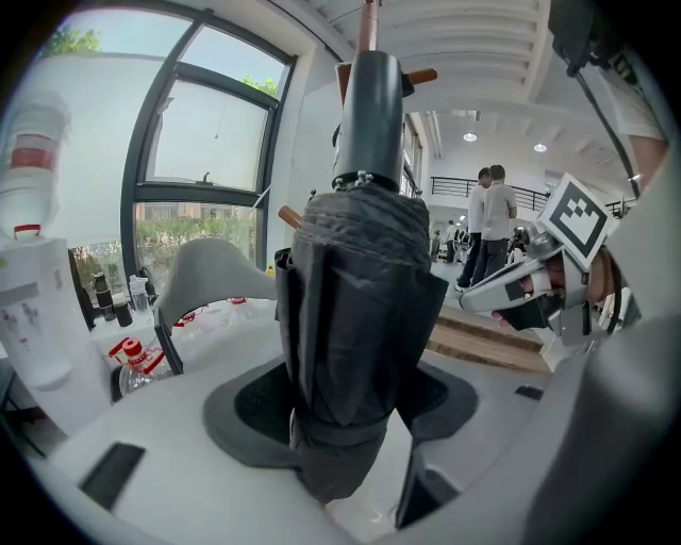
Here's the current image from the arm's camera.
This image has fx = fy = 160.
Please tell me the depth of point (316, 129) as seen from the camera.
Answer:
0.779m
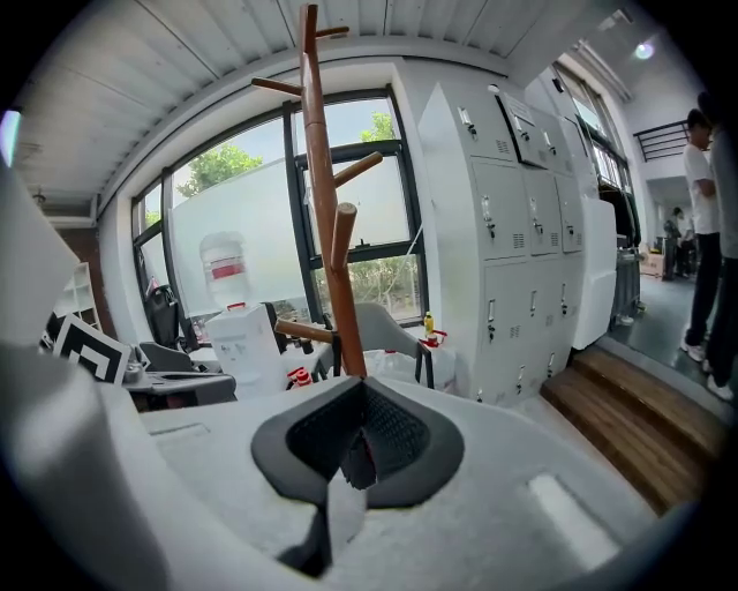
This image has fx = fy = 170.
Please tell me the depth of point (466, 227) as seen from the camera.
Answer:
0.675m
